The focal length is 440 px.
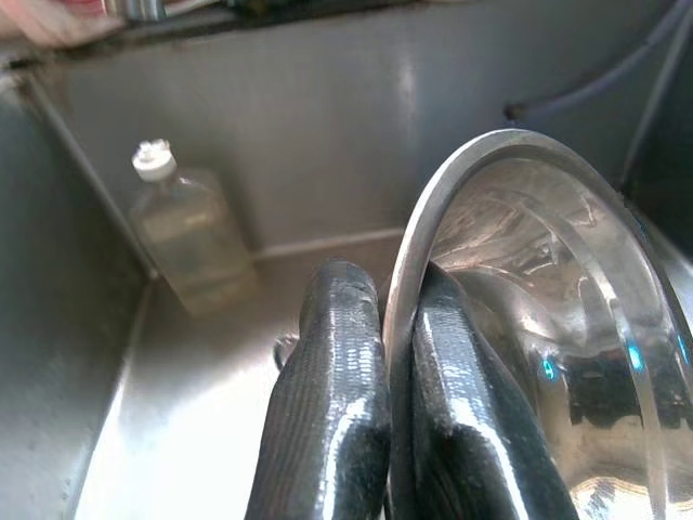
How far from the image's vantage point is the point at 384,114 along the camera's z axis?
1.162 feet

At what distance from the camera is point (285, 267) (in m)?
0.42

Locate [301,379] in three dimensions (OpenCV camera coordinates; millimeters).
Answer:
(-7, 17, 61)

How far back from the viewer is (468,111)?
0.36 metres

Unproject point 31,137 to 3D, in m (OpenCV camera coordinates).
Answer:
(-0.226, -0.088, 0.304)

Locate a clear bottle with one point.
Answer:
(188, 233)

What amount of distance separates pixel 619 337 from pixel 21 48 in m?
0.41

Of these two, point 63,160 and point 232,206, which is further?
point 232,206

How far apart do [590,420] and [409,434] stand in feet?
0.39

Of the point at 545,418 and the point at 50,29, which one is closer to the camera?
the point at 545,418

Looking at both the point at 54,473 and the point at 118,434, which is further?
the point at 118,434

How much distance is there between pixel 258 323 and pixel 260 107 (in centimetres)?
18.4

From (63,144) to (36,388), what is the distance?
184mm

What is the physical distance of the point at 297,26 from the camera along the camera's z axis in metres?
0.30

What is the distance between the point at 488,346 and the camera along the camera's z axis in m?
0.07

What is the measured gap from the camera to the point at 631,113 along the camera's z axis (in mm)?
376

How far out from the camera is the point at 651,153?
15.21 inches

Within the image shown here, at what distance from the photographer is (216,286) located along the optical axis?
1.259ft
